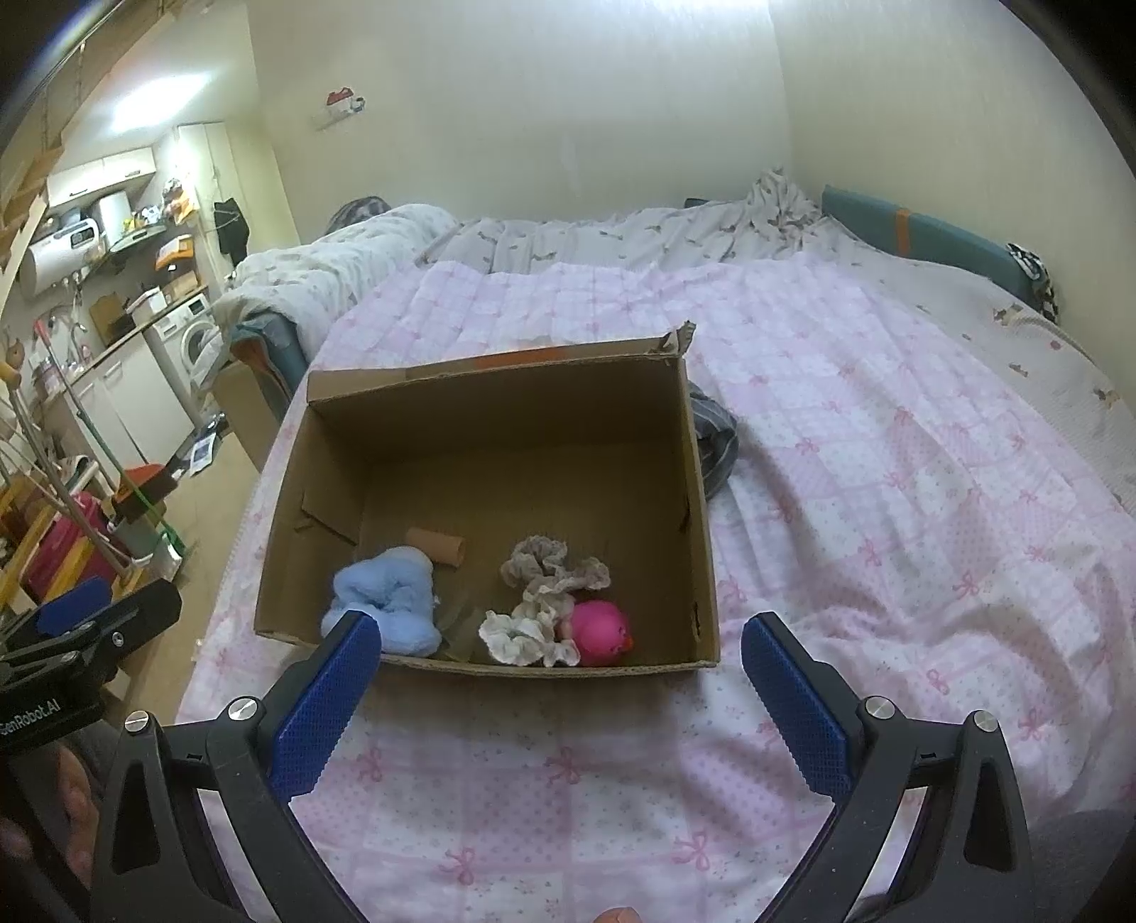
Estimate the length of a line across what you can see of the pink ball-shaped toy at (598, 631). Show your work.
Physical size ~ 3.6 cm
Edges: (575, 645), (625, 615)
Size in the image = sqrt((625 - 575)**2 + (645 - 615)**2) = 58 px
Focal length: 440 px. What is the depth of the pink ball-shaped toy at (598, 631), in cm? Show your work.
Distance from the camera = focal length * physical size / size in the image = 440 * 3.6 / 58 = 27.3 cm
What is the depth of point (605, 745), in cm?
22.0
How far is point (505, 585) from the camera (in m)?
0.314
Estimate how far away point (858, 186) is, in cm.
91.5
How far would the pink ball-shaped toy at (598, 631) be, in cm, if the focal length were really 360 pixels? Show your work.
Distance from the camera = focal length * physical size / size in the image = 360 * 3.6 / 58 = 22.3 cm
